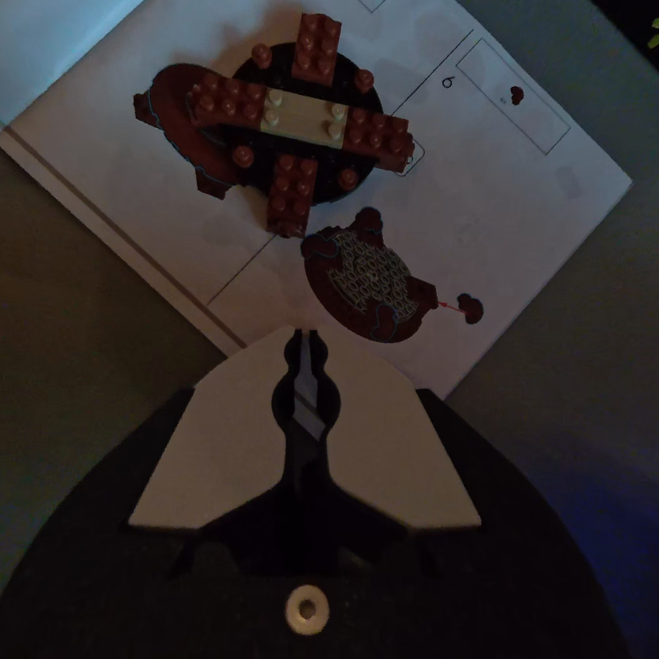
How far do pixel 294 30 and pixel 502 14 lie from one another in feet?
0.300

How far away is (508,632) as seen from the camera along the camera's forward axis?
4.5 cm

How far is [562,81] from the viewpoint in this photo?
0.575 ft

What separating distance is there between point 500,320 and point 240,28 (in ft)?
0.525

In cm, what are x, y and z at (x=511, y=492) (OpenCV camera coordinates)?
(3.4, 3.2, 6.9)

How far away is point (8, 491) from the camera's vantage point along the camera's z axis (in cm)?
12.4

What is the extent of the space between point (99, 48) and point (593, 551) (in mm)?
286

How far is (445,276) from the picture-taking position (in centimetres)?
15.8

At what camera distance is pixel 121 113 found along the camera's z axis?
146 millimetres

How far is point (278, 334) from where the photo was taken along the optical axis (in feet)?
0.385

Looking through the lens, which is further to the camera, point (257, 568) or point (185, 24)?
point (185, 24)

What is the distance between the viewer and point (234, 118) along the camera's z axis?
14.2cm

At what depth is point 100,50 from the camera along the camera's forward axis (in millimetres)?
148

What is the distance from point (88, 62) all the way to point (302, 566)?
210mm

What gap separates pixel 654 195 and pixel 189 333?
0.210 metres

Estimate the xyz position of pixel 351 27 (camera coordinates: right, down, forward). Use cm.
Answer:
(0.8, -12.4, 16.4)

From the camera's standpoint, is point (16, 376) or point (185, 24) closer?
point (16, 376)

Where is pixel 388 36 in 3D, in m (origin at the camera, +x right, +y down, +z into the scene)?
(0.024, -0.121, 0.166)

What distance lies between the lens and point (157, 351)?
13.8 cm

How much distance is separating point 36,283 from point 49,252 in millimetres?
13
